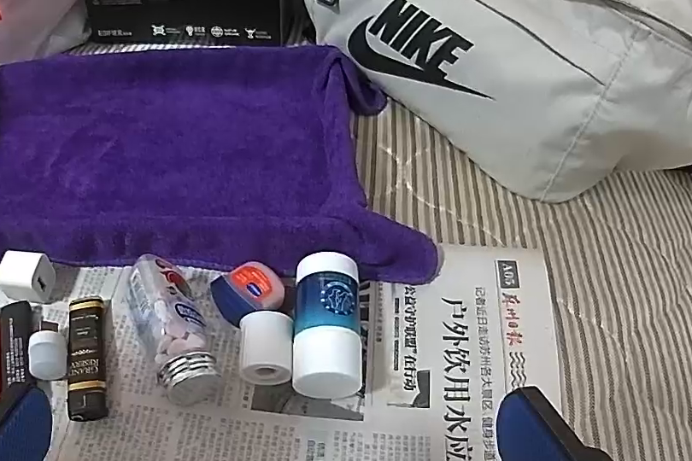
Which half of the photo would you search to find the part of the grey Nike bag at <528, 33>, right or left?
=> right
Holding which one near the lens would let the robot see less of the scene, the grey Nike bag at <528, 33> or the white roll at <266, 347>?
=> the grey Nike bag
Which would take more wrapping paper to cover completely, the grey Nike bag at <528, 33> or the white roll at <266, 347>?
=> the grey Nike bag
